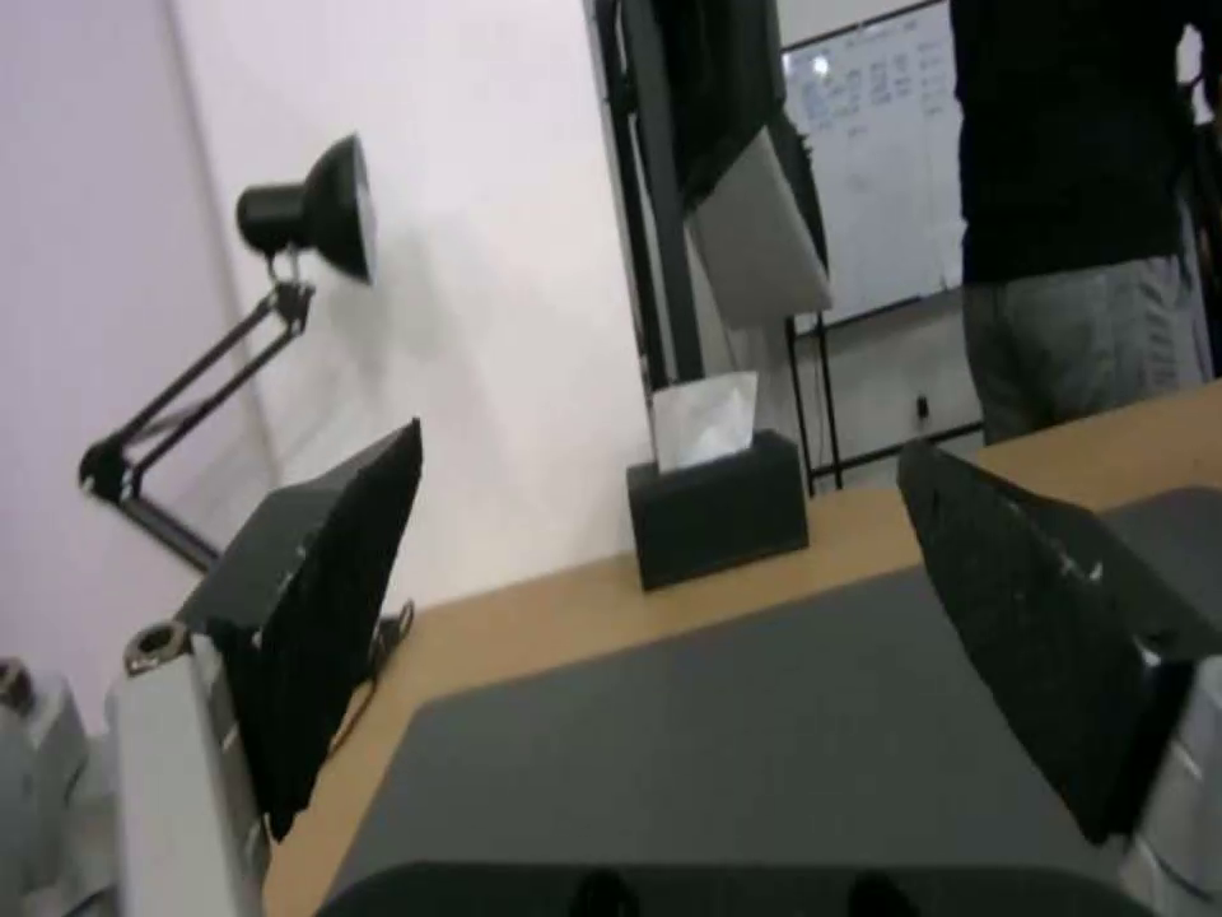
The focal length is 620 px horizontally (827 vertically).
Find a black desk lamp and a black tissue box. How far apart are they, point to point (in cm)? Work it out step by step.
Black desk lamp: at (325, 214), depth ≈ 64.4 cm
Black tissue box: at (732, 511), depth ≈ 70.7 cm
Offset in the image plane ≈ 49.6 cm
Depth offset = 70.7 - 64.4 = 6.3 cm
Distance = √(offset in the image plane² + depth offset²) = √(49.6² + 6.3²) = 50.0 cm
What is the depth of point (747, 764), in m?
0.415
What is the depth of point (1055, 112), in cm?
105.1
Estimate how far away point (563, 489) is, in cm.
86.9
